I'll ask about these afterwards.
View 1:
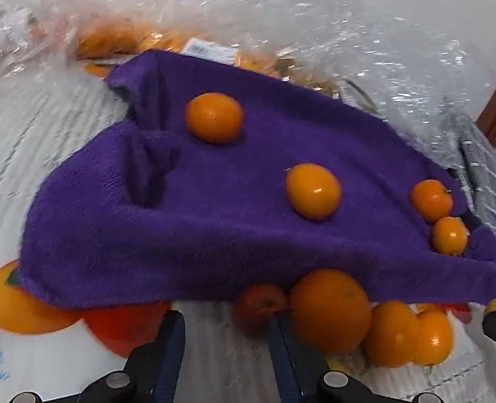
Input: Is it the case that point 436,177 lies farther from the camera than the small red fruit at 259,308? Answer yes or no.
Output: yes
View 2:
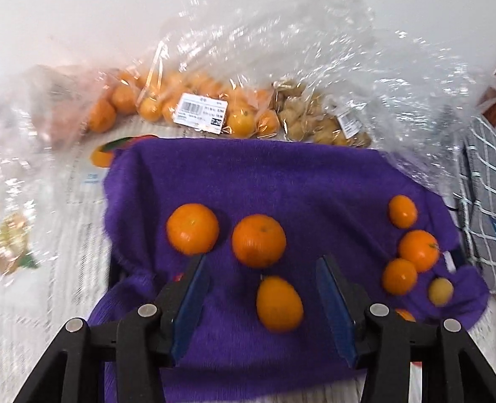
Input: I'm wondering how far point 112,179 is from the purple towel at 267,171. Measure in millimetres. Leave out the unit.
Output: 147
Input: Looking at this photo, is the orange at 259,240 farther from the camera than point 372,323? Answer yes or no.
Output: yes
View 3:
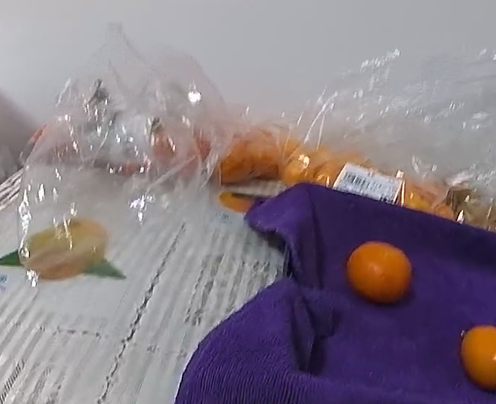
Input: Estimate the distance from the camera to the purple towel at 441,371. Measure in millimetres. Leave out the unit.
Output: 203
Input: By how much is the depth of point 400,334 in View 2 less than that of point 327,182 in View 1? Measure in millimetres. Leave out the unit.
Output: 131
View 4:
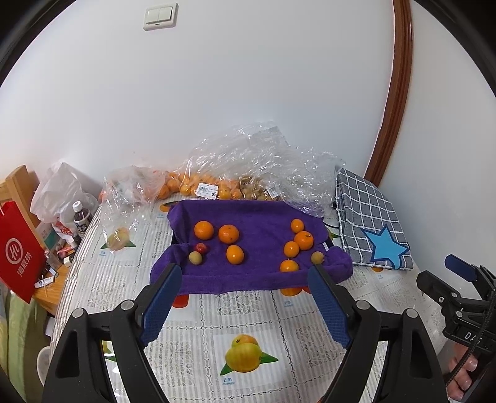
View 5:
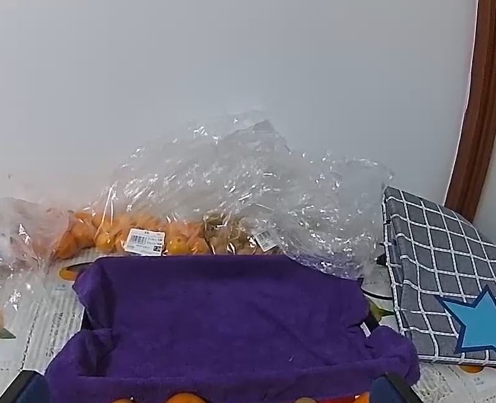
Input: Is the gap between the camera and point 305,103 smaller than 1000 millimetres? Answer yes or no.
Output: yes
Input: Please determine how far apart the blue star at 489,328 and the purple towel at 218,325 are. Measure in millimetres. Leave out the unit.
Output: 371
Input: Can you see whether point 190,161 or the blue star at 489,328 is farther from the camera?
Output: point 190,161
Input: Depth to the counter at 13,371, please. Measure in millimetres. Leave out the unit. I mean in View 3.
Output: 174
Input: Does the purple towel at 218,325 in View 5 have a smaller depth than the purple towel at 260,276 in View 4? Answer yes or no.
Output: no
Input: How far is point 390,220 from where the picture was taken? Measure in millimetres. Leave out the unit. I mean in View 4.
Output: 464
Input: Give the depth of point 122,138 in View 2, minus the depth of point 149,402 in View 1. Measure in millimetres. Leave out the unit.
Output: 204
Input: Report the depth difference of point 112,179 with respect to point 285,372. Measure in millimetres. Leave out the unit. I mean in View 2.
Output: 48
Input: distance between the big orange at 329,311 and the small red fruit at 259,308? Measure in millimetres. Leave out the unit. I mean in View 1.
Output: 30
